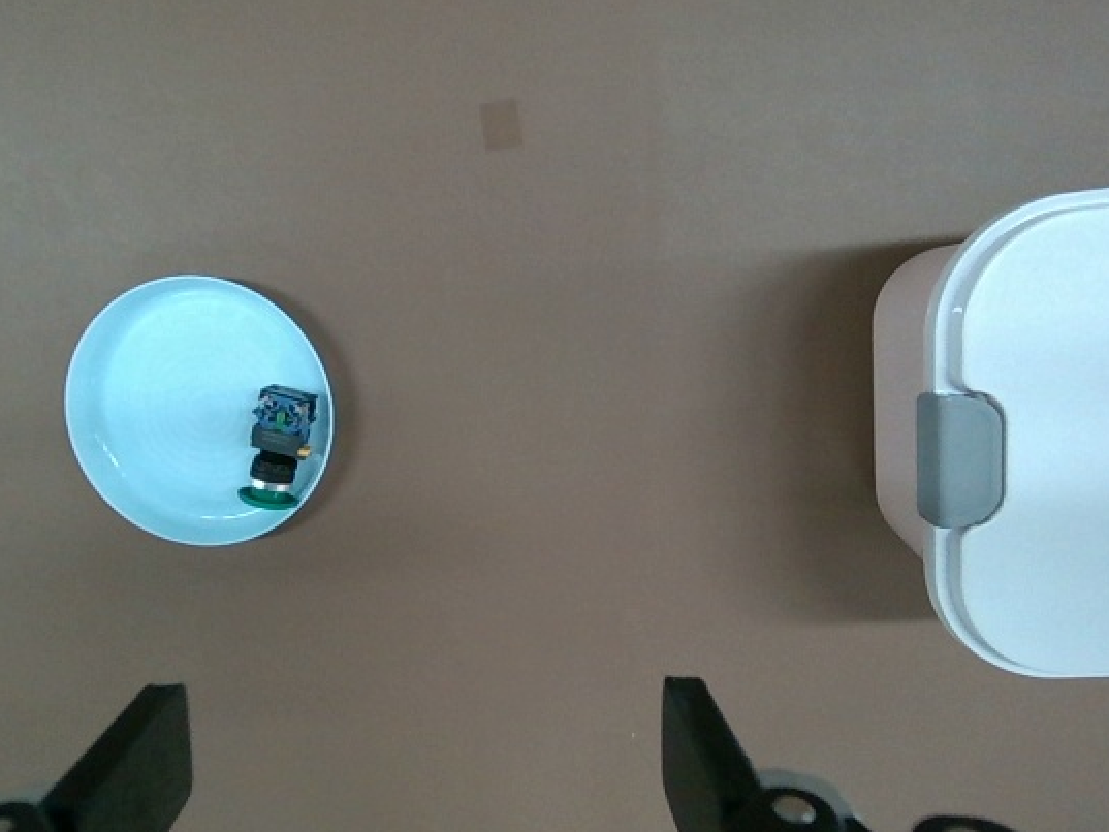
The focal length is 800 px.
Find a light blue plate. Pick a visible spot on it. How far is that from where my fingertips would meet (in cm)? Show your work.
Where the fingertips would meet: at (431, 695), depth ≈ 16.4 cm
Light blue plate: at (174, 362), depth ≈ 54.9 cm
Forward = object depth - fingertip depth = 54.9 - 16.4 = 38.5 cm
Right of the fingertips ≈ -20.1 cm
Down from the fingertips ≈ -8.3 cm
Total distance = sqrt(forward^2 + right^2 + down^2) = sqrt(38.5^2 + (-20.1)^2 + (-8.3)^2) = 44.2 cm
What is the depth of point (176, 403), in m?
0.554
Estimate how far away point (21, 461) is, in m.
0.570
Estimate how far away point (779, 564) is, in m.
0.547
